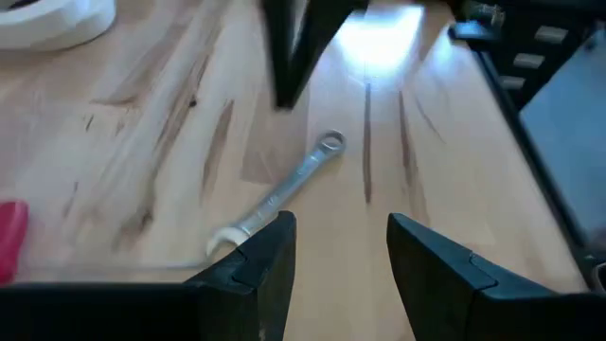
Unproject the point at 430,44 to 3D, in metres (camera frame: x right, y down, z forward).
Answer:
(0.145, -0.149, 0.354)

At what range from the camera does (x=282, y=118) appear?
25.1 cm

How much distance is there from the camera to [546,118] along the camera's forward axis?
1419mm

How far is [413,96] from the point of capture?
0.955ft

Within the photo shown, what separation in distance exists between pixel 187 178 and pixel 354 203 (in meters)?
0.114

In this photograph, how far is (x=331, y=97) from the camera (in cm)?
27.5

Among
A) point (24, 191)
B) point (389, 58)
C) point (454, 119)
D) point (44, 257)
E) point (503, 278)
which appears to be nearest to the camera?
point (503, 278)

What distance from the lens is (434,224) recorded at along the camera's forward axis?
209mm

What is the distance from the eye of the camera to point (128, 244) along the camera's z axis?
17.5 centimetres

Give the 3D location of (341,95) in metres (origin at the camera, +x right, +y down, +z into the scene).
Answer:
(0.033, -0.071, 0.279)

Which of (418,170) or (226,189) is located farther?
(418,170)

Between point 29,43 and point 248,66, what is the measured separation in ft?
0.567

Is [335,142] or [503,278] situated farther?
[335,142]

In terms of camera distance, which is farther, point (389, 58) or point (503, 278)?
point (389, 58)

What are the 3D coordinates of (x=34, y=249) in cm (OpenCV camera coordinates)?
(-14.9, 4.2, 16.7)

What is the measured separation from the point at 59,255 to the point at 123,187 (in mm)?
50

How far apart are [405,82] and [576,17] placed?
0.335 m

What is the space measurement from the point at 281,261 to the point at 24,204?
0.178 meters

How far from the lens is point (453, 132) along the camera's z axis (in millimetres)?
267

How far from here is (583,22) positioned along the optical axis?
432mm

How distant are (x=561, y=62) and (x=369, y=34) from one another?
0.350 metres

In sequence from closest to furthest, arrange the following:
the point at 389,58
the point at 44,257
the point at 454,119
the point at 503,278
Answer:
the point at 503,278, the point at 44,257, the point at 454,119, the point at 389,58

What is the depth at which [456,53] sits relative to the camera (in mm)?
350
